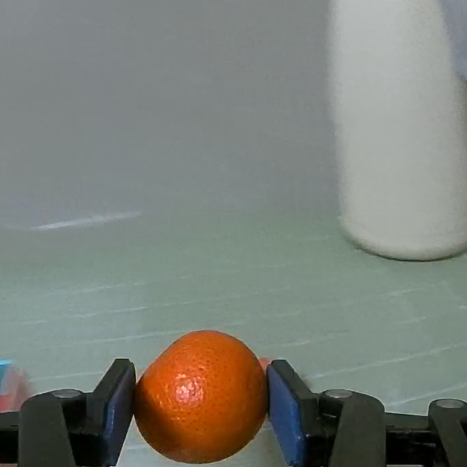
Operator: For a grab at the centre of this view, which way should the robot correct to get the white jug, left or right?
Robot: Right.
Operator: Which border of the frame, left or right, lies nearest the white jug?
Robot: Right.
